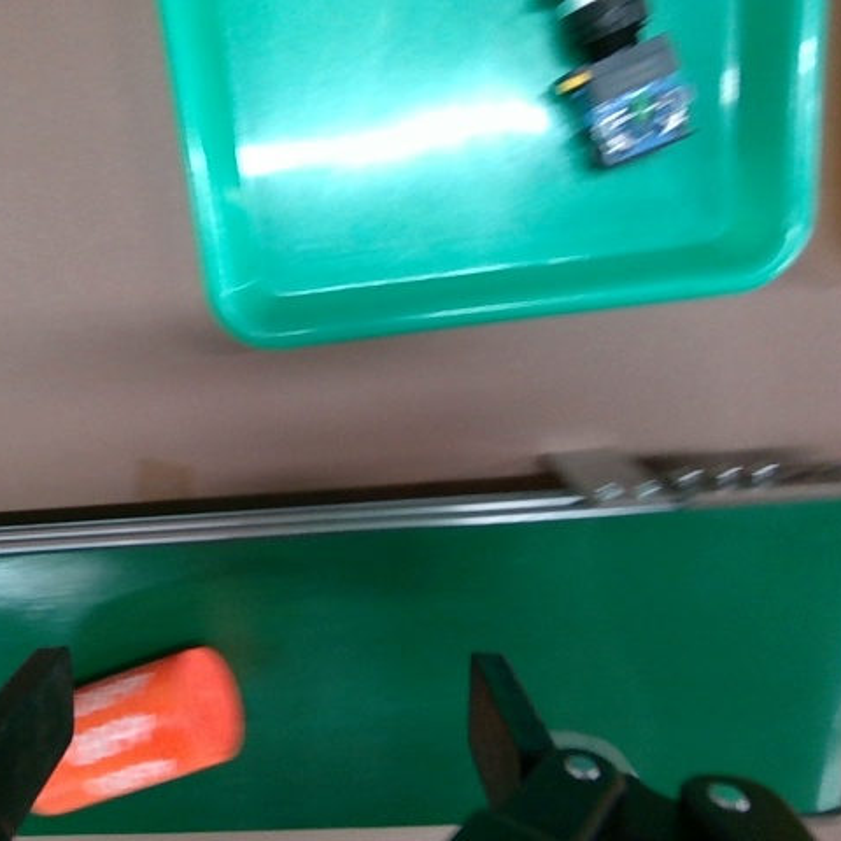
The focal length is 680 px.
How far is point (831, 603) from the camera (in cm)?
27.3
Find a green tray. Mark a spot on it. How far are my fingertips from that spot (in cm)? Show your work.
Where the fingertips would meet: at (276, 670), depth ≈ 16.4 cm
Green tray: at (493, 263), depth ≈ 30.8 cm
Forward = object depth − fingertip depth = 30.8 − 16.4 = 14.4 cm
Right of the fingertips ≈ 8.9 cm
Down from the fingertips ≈ -13.2 cm
Total distance = √(forward² + right² + down²) = √(14.4² + 8.9² + (-13.2)²) = 21.5 cm
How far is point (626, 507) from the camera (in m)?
0.266
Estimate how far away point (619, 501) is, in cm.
26.8
